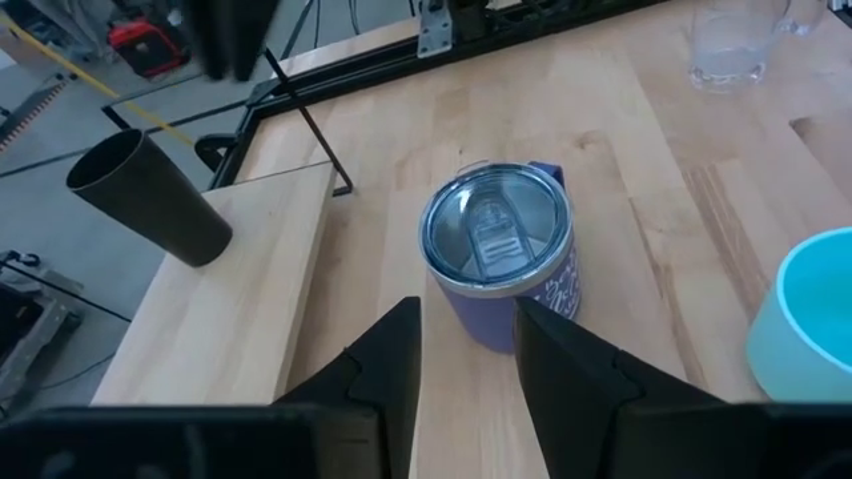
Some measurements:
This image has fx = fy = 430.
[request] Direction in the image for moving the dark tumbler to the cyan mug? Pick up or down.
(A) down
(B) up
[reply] (A) down
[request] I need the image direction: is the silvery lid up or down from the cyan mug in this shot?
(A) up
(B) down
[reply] (A) up
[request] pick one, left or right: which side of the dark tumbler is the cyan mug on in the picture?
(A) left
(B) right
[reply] (B) right
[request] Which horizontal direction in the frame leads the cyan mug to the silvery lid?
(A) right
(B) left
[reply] (B) left
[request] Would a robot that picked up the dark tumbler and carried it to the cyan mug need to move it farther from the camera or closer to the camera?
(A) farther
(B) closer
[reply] (B) closer
